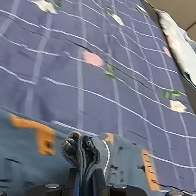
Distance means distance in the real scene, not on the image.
Question: Compute the norm of the vector from pixel (50,19) to pixel (65,75). Tell me briefly.
Answer: The straight-line distance between pixel (50,19) and pixel (65,75) is 0.136 m.

Question: what's the real distance pixel (140,75) to pixel (84,109)
Use a full sentence.
Answer: Measured point to point, pixel (140,75) and pixel (84,109) are 0.239 m apart.

Question: Length of the straight line joining pixel (155,62) and pixel (35,173)? Tell me briefly.
Answer: Pixel (155,62) and pixel (35,173) sit about 0.480 m from each other.

Question: How far is pixel (140,75) from where the picture was taken? Tell me briefly.
Answer: The z-distance from the camera to pixel (140,75) is 0.527 m.

